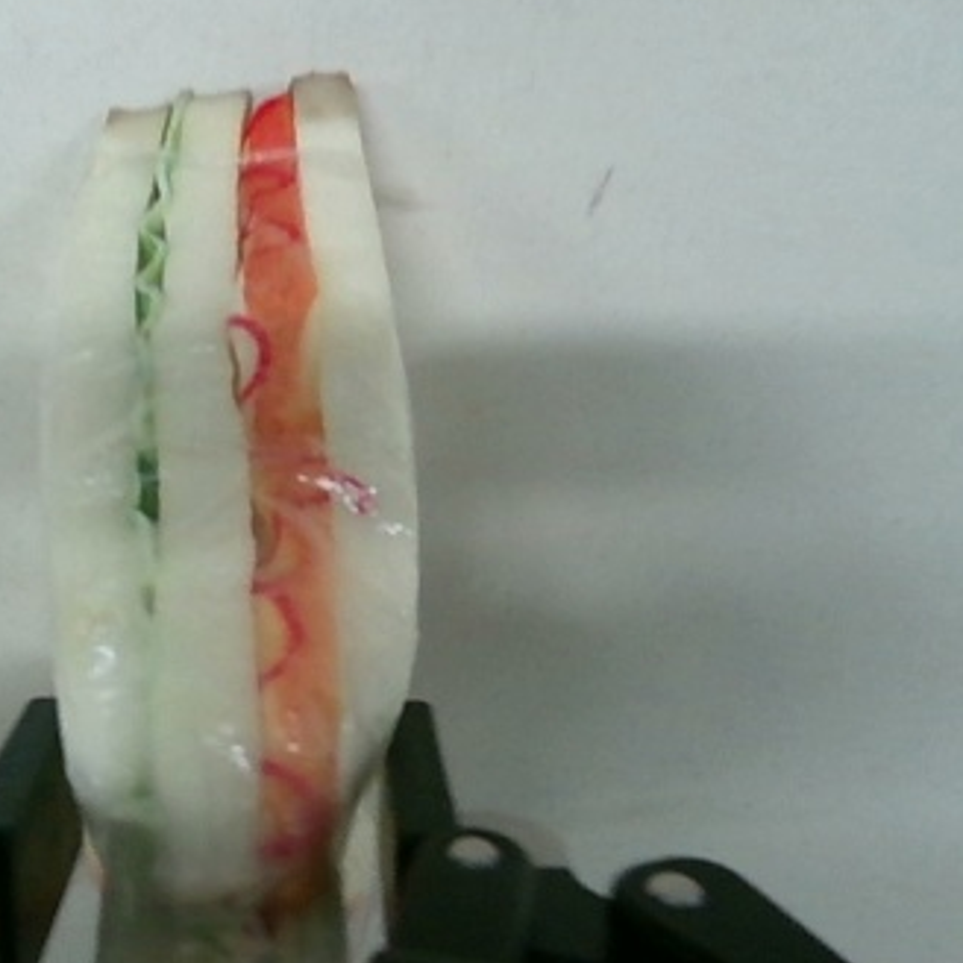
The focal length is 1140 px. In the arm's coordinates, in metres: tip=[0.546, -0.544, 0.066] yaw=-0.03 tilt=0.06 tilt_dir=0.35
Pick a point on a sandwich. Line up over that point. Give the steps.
Sandwich: pixel (230, 556)
Going straight down, the gripper lands at: (234, 756)
Offset right in the image ≈ 0.001 m
Offset up in the image ≈ 0.035 m
Image right, in the arm's axes = (cos(yaw), sin(yaw)) = (cos(-0.03), sin(-0.03)) = (1.000, -0.030)
Image up, in the arm's axes = (-sin(yaw), cos(yaw)) = (0.030, 1.000)
Move = offset right · image right + offset up · image up = 0.001 · (1.000, -0.030) + 0.035 · (0.030, 1.000) = (0.002, 0.035) m
Target = tip + move = (0.546, -0.544) + (0.002, 0.035) = (0.548, -0.509) m
Length of the move = √(0.002² + 0.035²) = 0.035 m
Lined up before moving (within 0.02 m)? 0.035 ≥ 0.02, so no
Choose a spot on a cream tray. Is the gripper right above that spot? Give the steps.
Cream tray: pixel (841, 259)
Going straight down, the gripper lands at: (234, 756)
Offset right in the image ≈ 0.121 m
Offset up in the image ≈ 0.068 m
Image right, in the arm's axes = (cos(yaw), sin(yaw)) = (cos(-0.03), sin(-0.03)) = (1.000, -0.030)
Image up, in the arm's axes = (-sin(yaw), cos(yaw)) = (0.030, 1.000)
Move = offset right · image right + offset up · image up = 0.121 · (1.000, -0.030) + 0.068 · (0.030, 1.000) = (0.123, 0.064) m
Target = tip + move = (0.546, -0.544) + (0.123, 0.064) = (0.669, -0.480) m
Length of the move = √(0.123² + 0.064²) = 0.139 m
Lined up (within 0.02 m)? 0.139 ≥ 0.02, so no
